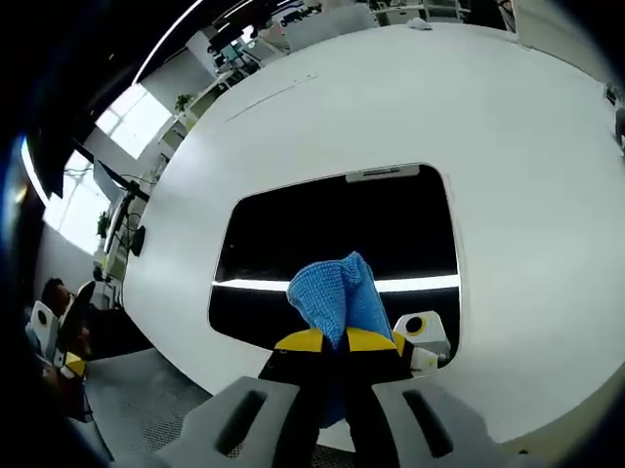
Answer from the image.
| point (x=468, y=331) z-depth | 0.096 m |
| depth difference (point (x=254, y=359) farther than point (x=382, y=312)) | 0.043 m |
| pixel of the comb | not in this picture |
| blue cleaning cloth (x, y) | (x=338, y=292) |
